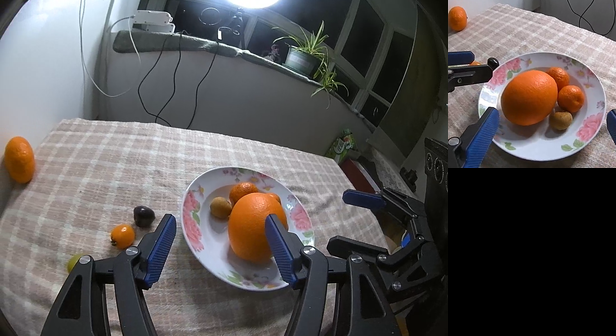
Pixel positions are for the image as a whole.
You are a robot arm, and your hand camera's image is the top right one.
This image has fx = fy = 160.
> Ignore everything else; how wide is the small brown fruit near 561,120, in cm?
I'd estimate 2.9 cm.
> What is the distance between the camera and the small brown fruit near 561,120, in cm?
Estimated at 18.7 cm.
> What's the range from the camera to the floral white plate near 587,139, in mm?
It's roughly 163 mm from the lens.
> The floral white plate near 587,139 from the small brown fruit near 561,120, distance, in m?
About 0.041 m apart.
